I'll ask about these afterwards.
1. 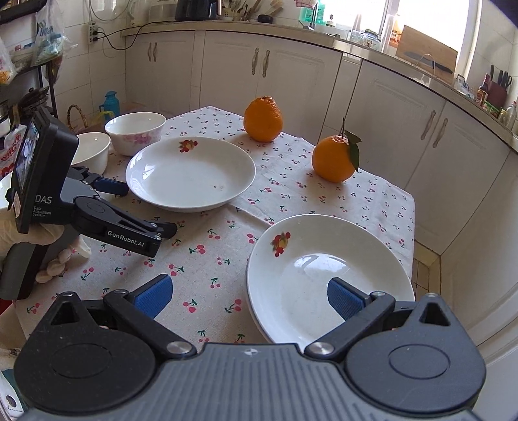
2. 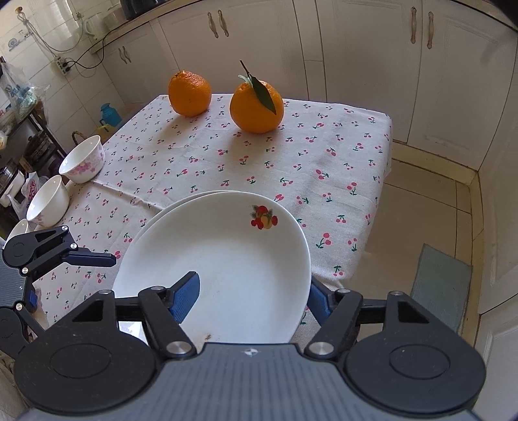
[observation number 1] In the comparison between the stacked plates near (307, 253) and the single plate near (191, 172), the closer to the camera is the stacked plates.
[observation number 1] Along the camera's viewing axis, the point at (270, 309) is 8.3 inches out.
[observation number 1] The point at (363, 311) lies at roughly 3.0 inches from the camera.
